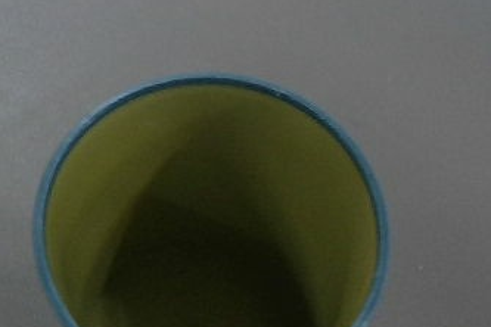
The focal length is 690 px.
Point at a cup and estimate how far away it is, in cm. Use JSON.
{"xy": [190, 321], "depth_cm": 23.3}
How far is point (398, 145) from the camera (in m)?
0.287
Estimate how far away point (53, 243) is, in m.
0.165
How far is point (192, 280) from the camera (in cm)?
24.0
